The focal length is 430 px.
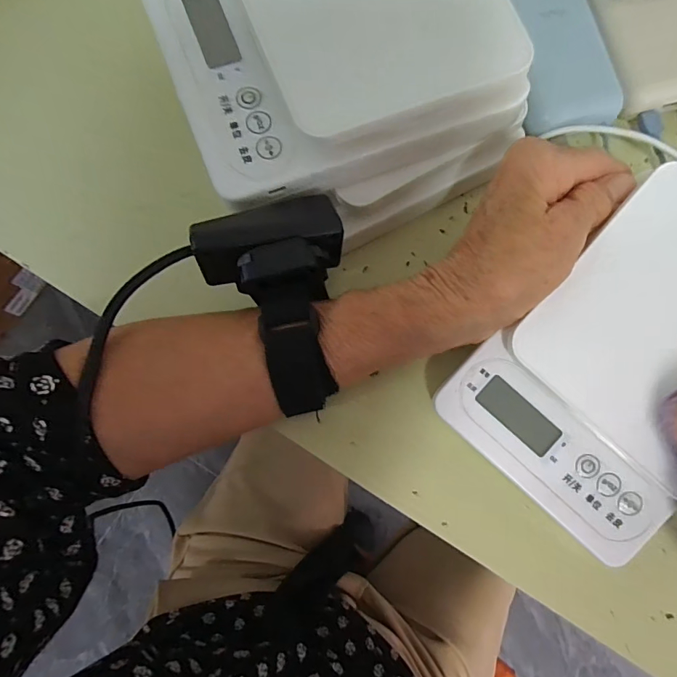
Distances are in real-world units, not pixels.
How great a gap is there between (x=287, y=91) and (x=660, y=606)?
335mm

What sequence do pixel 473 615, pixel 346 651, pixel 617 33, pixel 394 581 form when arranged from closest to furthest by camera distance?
pixel 617 33, pixel 346 651, pixel 473 615, pixel 394 581

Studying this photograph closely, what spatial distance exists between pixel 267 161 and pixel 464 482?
200 mm

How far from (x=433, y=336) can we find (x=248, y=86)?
0.160 metres

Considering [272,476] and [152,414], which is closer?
[152,414]

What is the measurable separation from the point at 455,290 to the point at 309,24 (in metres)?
0.150

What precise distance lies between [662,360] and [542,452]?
2.87 inches

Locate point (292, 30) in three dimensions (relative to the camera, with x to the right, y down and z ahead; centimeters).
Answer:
(-1.9, -14.6, 23.0)

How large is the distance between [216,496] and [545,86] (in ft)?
1.582

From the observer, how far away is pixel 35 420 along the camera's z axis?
20.1 centimetres

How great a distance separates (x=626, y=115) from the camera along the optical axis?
0.908ft

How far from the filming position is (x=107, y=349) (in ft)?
0.691

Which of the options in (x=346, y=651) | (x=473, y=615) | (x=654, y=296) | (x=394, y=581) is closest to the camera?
(x=654, y=296)

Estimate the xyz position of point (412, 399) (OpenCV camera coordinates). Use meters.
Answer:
(0.045, 0.037, 0.248)

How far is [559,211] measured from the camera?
191 mm

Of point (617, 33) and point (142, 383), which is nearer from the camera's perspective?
point (142, 383)

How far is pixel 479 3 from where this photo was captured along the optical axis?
0.226 metres

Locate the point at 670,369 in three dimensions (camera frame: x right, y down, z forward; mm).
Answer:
(162, 15, 190)

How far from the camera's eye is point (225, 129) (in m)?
0.236

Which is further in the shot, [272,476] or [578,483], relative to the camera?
[272,476]

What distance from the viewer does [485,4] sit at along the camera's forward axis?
0.738ft

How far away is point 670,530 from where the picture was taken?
21.5 centimetres

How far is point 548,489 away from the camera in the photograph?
0.207 metres
